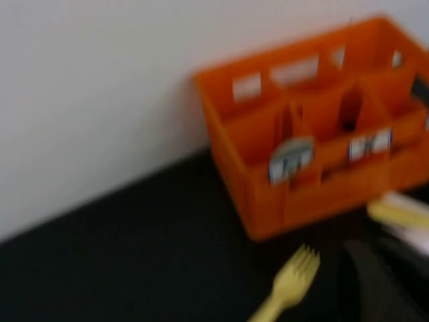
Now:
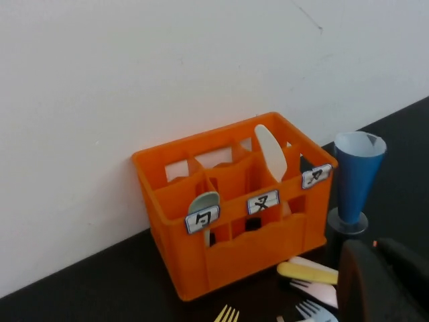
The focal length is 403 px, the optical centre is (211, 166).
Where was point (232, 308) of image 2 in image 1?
[311, 248]
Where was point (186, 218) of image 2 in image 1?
[270, 168]
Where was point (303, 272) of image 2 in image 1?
[398, 214]
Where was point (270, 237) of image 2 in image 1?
[365, 176]
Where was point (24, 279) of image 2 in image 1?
[76, 200]
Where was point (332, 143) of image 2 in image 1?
out of view
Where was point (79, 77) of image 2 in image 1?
out of view
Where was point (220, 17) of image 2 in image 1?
out of view
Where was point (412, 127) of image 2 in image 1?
out of view
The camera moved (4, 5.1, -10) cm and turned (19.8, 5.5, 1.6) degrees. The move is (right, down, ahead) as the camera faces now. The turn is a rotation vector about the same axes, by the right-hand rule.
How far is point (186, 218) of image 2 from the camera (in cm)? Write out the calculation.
In image 1: (270, 168)
Lens distortion: small
Without the rotation = (270, 168) rotated by (-19.8, -5.5, -1.6) degrees = (235, 311)
Shift in y = 311 - 218 = 93 px
Pixels from centre = 311 - 166 = 145 px
Depth = (focal length * move down - pixels from centre * move ahead) / shift = (403 * 5.1 - 145 * (-10)) / 93 = (2055.3 - (-1450)) / 93 = 3505.3 / 93 = 37.7 cm
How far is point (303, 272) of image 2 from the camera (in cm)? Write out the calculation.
In image 1: (398, 214)
Lens distortion: small
Without the rotation = (398, 214) rotated by (-19.8, -5.5, -1.6) degrees = (373, 357)
Shift in y = 357 - 272 = 85 px
Pixels from centre = 357 - 166 = 191 px
Depth = (focal length * move down - pixels from centre * move ahead) / shift = (403 * 5.1 - 191 * (-10)) / 85 = (2055.3 - (-1910)) / 85 = 3965.3 / 85 = 46.7 cm
